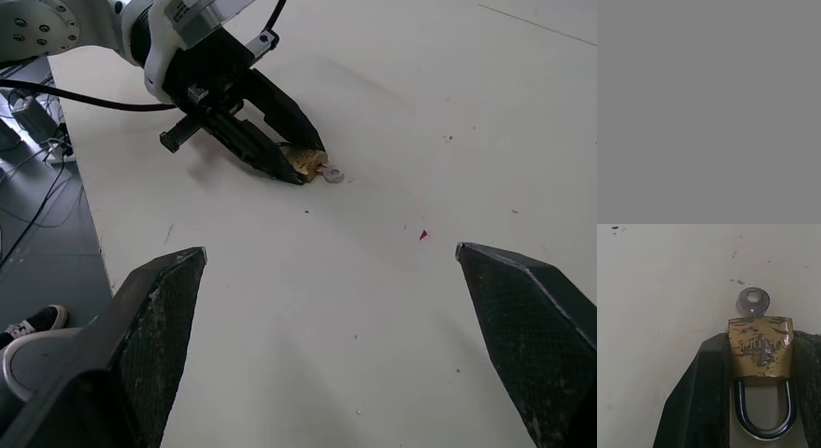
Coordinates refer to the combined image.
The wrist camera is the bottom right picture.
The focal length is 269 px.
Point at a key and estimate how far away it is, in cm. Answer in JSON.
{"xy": [753, 300], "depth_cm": 11.2}
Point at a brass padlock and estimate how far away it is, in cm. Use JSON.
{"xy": [760, 345], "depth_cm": 9.2}
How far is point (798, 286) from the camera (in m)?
0.117
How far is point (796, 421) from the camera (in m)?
0.089
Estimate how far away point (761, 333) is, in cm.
9.3
